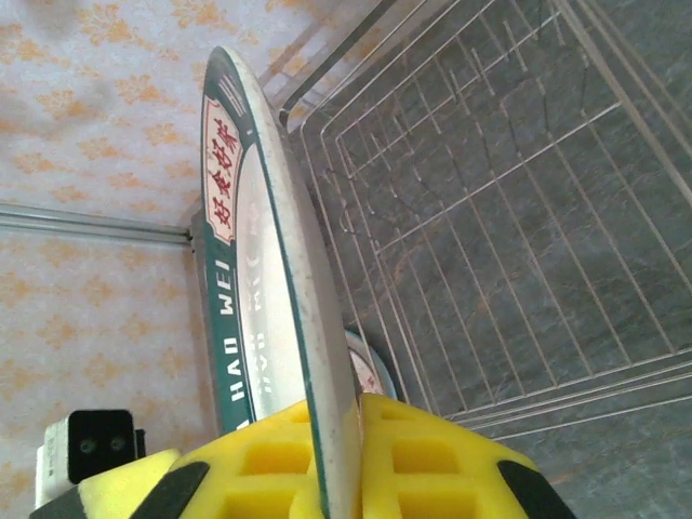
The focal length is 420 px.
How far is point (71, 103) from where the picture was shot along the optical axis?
1.689 ft

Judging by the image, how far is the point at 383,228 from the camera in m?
0.525

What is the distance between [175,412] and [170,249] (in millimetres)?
328

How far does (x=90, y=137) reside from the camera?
57.8 cm

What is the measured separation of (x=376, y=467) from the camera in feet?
0.204

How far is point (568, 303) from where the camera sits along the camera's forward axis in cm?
38.0

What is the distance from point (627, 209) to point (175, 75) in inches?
19.92

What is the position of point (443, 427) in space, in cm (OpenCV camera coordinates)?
(1.6, 3.0, 7.4)

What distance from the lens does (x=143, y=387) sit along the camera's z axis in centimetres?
75.4

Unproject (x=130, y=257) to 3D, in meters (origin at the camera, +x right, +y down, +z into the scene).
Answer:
(-0.429, 0.004, 0.820)

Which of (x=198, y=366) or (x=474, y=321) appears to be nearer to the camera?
(x=474, y=321)

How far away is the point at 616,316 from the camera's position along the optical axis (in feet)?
1.161

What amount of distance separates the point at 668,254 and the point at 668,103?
124 millimetres

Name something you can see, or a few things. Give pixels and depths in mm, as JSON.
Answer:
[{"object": "plate", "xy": [254, 271], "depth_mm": 181}]

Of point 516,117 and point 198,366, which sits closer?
point 516,117

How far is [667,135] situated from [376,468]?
0.398 meters

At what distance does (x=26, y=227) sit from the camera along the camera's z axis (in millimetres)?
698

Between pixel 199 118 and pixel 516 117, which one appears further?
pixel 199 118
